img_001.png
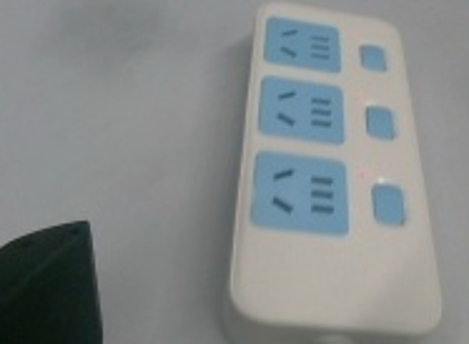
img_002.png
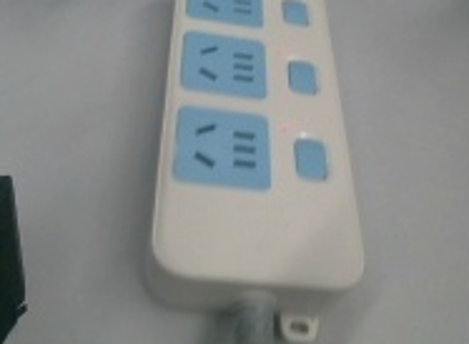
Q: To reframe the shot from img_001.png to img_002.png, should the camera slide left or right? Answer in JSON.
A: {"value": "right"}
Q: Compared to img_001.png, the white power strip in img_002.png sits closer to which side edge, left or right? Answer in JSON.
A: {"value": "left"}
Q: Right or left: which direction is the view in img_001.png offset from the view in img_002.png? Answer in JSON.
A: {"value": "left"}
